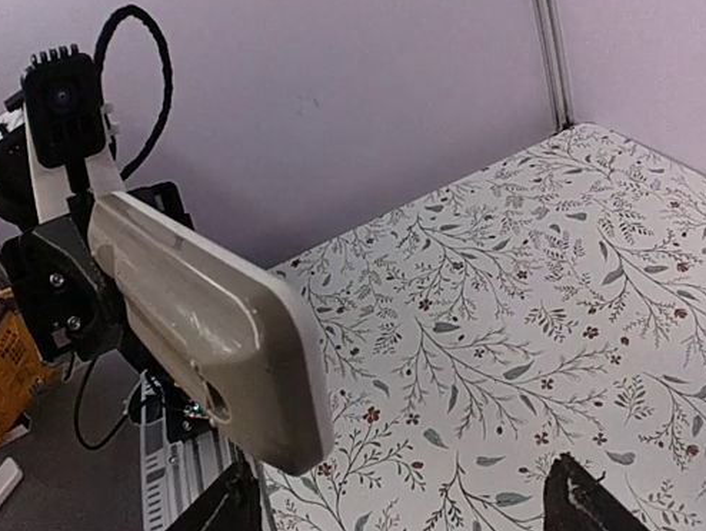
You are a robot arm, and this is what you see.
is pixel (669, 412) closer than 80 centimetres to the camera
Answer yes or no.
yes

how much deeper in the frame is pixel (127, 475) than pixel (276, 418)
44 centimetres

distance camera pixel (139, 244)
13 centimetres

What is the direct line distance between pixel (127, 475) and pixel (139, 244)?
54 centimetres

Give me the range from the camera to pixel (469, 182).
78 centimetres

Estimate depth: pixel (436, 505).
40 centimetres

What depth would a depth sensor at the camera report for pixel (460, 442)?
44 centimetres

